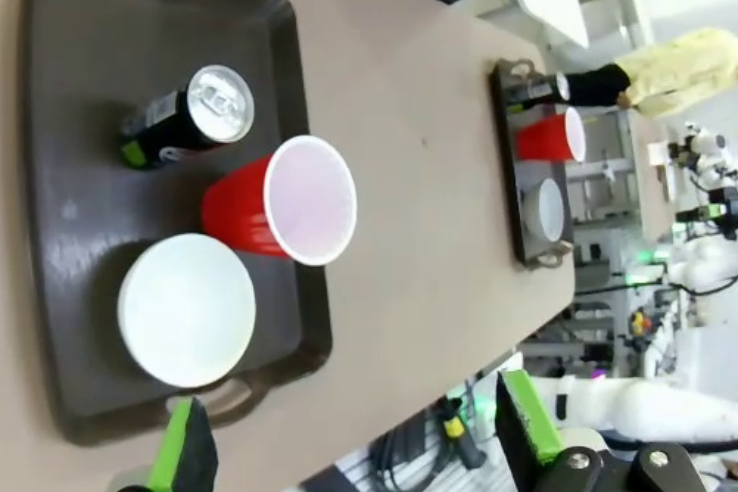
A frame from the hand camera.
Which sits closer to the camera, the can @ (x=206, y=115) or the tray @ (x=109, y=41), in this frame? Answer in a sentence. Between the tray @ (x=109, y=41) and the can @ (x=206, y=115), the nearer to the camera turns out to be the can.
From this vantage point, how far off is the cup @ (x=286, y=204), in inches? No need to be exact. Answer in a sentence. The range from the camera to the cup @ (x=286, y=204) is 18 inches.
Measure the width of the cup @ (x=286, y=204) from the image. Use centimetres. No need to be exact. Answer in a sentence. A gripper closing on the cup @ (x=286, y=204) needs an opening of about 11 centimetres.
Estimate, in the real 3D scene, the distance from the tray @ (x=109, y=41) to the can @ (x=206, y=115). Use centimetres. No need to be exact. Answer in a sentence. In the real scene, the tray @ (x=109, y=41) and the can @ (x=206, y=115) are separated by 15 centimetres, point to point.
